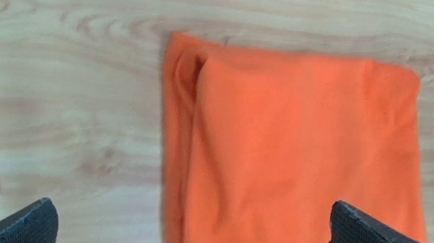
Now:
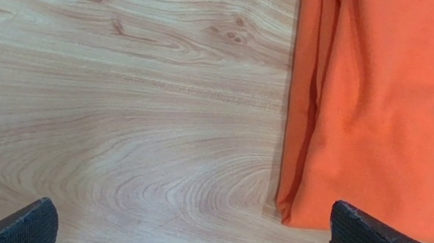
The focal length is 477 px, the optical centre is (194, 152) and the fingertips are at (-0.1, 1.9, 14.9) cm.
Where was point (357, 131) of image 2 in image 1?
[221, 235]
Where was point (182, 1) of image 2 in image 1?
[52, 150]
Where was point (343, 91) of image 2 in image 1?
[204, 202]
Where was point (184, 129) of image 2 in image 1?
out of view
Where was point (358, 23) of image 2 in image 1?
[206, 142]
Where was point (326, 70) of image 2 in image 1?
[187, 186]
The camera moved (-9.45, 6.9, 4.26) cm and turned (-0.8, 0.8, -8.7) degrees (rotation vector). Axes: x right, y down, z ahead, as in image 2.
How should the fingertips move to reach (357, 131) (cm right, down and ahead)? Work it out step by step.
In image 1: (221, 235)
Lens distortion: small
Corrected for the turn = (221, 235) rotated by (0.8, -0.8, 8.7) degrees = (202, 231)
Shift in x = 202 - 357 = -155 px
Pixels from centre = 202 - 194 = 8 px
Depth = (focal length * move right - pixels from centre * move ahead) / shift = (477 * (-9.45) - 8 * 4.26) / (-155) = (-4507.65 - 34.08) / (-155) = -4541.73 / (-155) = 29.3 cm
Right of the camera = (x - centre x) * depth / focal length = (357 - 194) * 29.3 / 477 = 10.0 cm
Down from the camera = (y - centre y) * depth / focal length = (131 - 152) * 29.3 / 477 = -1.3 cm
From the fingertips = (right, down, depth) - fingertips = (10.0, -1.3, 29.3) - (-0.1, 1.9, 14.9) = (10.1, -3.2, 14.4) cm
Is that point where the fingertips would close? no
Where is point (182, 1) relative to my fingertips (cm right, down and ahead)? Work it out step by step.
In image 1: (52, 150)
Lens distortion: small
Corrected for the turn = (52, 150) rotated by (0.8, -0.8, 8.7) degrees = (47, 121)
Shift in x = 47 - 182 = -135 px
Pixels from centre = 47 - 194 = -147 px
Depth = (focal length * move right - pixels from centre * move ahead) / shift = (477 * (-9.45) - (-147) * 4.26) / (-135) = (-4507.65 - (-626.22)) / (-135) = -3881.43 / (-135) = 28.8 cm
Right of the camera = (x - centre x) * depth / focal length = (182 - 194) * 28.8 / 477 = -0.7 cm
Down from the camera = (y - centre y) * depth / focal length = (1 - 152) * 28.8 / 477 = -9.1 cm
From the fingertips = (right, down, depth) - fingertips = (-0.7, -9.1, 28.8) - (-0.1, 1.9, 14.9) = (-0.6, -11.0, 13.9) cm
Is that point where the fingertips would close? no
